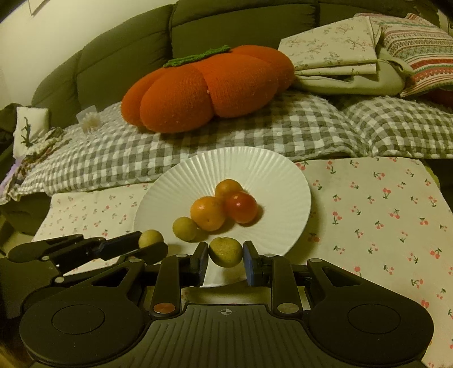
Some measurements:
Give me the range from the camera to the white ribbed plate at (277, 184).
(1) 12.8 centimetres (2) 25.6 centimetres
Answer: (2) 25.6 centimetres
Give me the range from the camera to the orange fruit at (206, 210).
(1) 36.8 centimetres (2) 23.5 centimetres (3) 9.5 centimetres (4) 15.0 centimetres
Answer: (2) 23.5 centimetres
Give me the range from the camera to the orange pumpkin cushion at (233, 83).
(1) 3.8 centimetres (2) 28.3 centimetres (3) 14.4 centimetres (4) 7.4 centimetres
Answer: (2) 28.3 centimetres
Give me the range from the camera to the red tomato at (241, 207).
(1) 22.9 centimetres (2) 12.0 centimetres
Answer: (1) 22.9 centimetres
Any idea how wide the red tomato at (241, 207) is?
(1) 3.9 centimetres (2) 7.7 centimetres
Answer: (1) 3.9 centimetres
